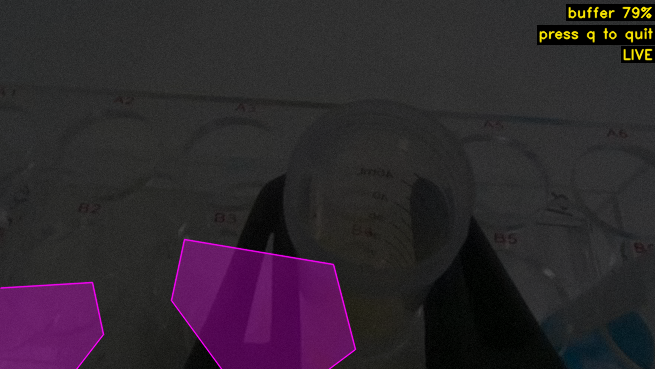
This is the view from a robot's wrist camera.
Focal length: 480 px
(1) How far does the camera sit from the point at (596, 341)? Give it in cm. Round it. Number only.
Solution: 13
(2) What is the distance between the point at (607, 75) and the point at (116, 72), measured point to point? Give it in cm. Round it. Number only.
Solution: 25
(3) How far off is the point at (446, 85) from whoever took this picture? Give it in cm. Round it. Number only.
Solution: 25
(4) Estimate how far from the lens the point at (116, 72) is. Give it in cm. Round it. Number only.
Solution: 24
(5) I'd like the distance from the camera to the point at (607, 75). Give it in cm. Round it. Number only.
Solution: 25
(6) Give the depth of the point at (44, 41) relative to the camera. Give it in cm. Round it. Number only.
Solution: 25
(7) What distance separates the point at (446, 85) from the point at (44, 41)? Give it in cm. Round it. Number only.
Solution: 21
